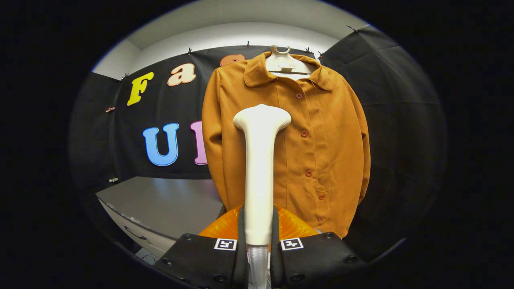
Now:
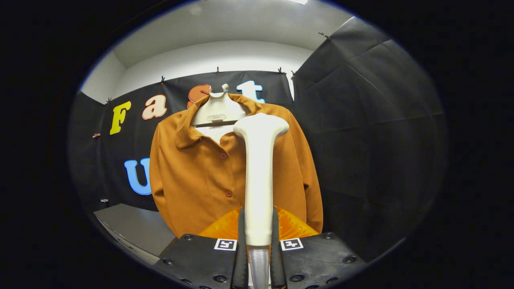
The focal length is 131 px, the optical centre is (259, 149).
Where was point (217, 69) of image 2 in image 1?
[248, 43]
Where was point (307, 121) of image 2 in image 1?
hidden
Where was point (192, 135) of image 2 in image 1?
[268, 75]
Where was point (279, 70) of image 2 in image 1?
[307, 49]
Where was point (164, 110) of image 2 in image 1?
[193, 76]
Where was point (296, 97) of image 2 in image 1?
hidden
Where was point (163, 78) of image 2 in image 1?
[190, 50]
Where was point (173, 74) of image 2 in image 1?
[200, 47]
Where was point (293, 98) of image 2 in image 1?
hidden
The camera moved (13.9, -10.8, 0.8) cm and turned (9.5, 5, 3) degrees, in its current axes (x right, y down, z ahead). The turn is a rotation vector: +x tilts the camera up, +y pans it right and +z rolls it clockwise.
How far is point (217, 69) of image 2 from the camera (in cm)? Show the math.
In image 1: (248, 43)
Lens distortion: too large to triangulate
Estimated depth ≈ 88.5 cm
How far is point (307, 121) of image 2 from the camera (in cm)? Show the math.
In image 1: hidden, so can't triangulate
Estimated depth ≈ 86.5 cm
